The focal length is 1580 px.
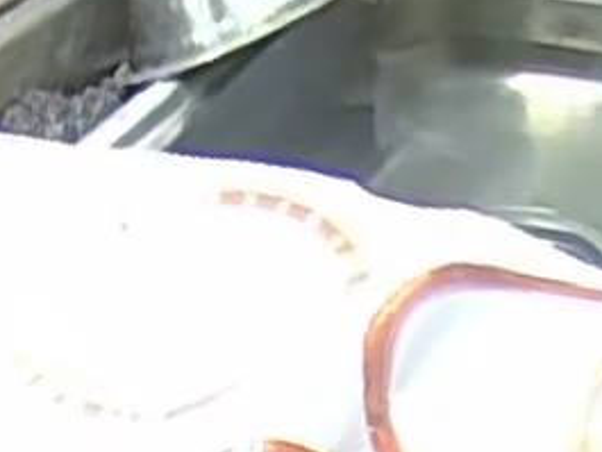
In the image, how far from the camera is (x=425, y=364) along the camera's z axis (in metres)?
0.585

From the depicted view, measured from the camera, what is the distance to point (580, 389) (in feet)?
1.921

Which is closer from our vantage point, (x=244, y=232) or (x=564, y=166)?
(x=244, y=232)

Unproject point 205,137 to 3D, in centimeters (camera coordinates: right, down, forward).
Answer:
(-5.1, -4.7, 84.0)

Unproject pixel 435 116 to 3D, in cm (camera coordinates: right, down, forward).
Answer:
(8.1, -6.7, 98.7)

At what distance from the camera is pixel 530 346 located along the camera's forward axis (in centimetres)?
59.4

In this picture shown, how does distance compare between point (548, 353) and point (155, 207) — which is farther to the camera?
point (155, 207)

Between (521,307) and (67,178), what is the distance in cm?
23.7

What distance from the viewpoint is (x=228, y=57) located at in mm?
805

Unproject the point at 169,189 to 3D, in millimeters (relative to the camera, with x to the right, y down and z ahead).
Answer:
(-57, -16, 687)

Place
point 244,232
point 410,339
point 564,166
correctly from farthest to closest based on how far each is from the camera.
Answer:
1. point 564,166
2. point 244,232
3. point 410,339

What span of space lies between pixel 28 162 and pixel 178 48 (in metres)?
0.151

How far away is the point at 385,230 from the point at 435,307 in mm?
57

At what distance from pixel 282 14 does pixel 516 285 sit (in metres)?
0.269

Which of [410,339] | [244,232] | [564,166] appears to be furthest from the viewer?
[564,166]

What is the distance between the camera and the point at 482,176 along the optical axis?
1030 mm

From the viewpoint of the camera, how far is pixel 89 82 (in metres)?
0.864

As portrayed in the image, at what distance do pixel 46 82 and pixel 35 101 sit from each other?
0.075 ft

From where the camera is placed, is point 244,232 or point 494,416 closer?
point 494,416

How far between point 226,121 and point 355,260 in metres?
0.232

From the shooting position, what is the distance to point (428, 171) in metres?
1.033

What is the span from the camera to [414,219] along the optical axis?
63.9 cm

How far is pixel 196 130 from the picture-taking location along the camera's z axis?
0.834m
